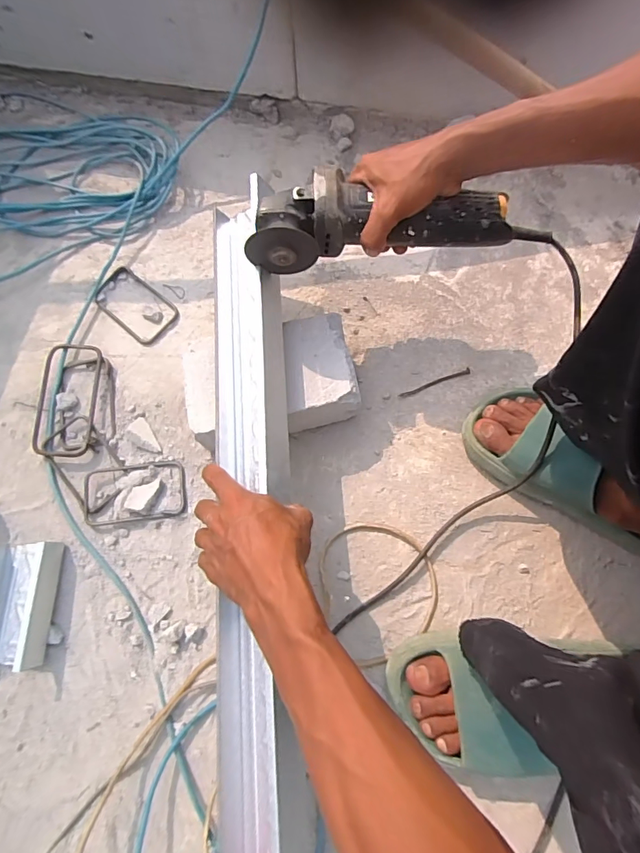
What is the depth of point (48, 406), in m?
0.56
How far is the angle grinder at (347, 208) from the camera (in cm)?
46.0
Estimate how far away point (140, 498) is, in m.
0.53
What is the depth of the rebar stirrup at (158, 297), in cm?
61.7
